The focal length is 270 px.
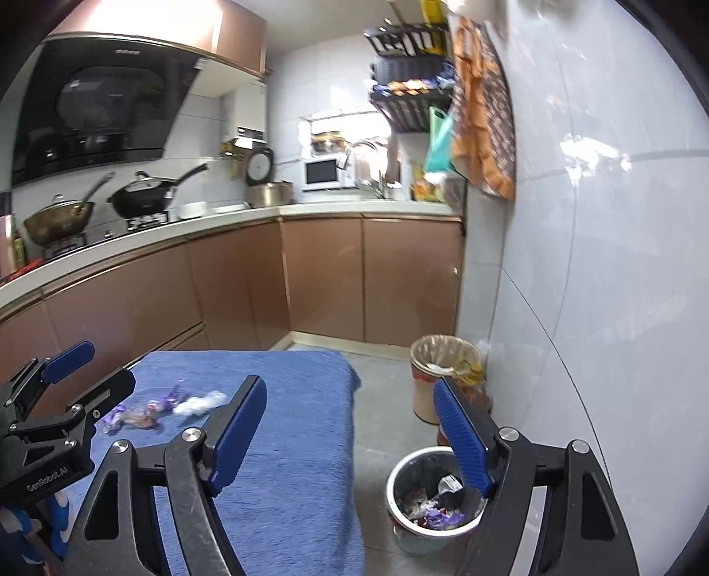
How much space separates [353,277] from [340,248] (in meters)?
0.15

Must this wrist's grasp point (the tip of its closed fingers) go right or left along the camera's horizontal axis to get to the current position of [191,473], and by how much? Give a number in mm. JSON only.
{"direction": "left", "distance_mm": 44}

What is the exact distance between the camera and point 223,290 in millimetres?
1039

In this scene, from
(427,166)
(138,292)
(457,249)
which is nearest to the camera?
(138,292)

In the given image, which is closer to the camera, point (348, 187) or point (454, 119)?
point (454, 119)

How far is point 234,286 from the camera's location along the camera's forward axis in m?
1.10

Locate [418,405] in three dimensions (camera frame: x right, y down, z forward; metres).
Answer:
(0.265, 0.375, 0.988)

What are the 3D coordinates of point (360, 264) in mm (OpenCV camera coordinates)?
(50, -207, 1289)

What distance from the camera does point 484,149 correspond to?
689 millimetres

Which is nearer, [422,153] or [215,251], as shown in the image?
[215,251]

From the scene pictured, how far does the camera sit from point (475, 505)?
0.47 meters

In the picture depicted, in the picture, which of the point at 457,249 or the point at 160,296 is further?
the point at 457,249

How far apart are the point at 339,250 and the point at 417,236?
38.1cm

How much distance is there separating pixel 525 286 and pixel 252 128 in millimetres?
1866

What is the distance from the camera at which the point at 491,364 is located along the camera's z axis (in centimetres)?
90.2

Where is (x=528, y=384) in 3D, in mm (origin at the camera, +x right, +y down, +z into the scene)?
(378, 161, 472)

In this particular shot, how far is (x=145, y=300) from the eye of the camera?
691mm

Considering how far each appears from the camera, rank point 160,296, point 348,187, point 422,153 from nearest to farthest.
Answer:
point 160,296 → point 422,153 → point 348,187

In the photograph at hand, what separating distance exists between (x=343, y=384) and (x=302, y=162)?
1.72m

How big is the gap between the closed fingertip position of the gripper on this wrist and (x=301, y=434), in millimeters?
340

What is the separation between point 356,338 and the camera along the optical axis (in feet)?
4.79

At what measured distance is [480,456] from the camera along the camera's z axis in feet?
0.22

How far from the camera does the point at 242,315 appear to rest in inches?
46.25

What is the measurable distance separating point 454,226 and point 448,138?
396 mm

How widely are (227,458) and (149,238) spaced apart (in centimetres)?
88.1

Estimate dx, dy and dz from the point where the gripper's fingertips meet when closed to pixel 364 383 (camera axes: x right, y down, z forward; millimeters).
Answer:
(67, 322, 1130)

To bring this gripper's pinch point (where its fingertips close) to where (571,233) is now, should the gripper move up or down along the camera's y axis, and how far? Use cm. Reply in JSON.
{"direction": "up", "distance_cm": 15.6}
